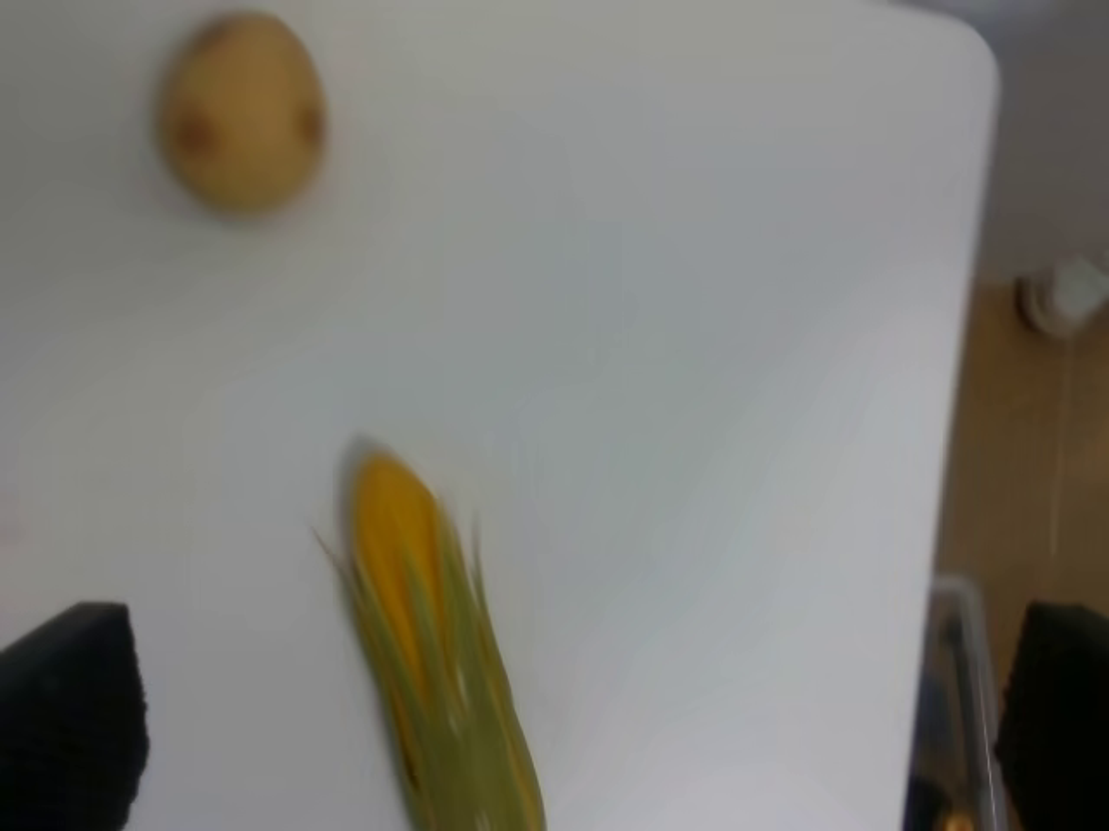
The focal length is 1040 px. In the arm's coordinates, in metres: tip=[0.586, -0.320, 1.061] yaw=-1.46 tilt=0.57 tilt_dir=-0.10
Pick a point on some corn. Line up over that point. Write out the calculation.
Corn: pixel (434, 657)
Where the gripper would land: (463, 621)
Gap right in the image ≈ -0.010 m
Gap up in the image ≈ -0.013 m
Image right, in the arm's axes = (cos(yaw), sin(yaw)) = (cos(-1.46), sin(-1.46)) = (0.111, -0.994)
Image up, in the arm's axes = (-sin(yaw), cos(yaw)) = (0.994, 0.111)
Move = gap right · image right + gap up · image up = -0.010 · (0.111, -0.994) + (-0.013) · (0.994, 0.111) = (-0.014, 0.008) m
Target = tip + move = (0.586, -0.320) + (-0.014, 0.008) = (0.572, -0.312) m
Distance to move = √((-0.014)² + 0.008²) = 0.016 m
Lined up before moving (within 0.02 m)? 0.016 < 0.02, so yes
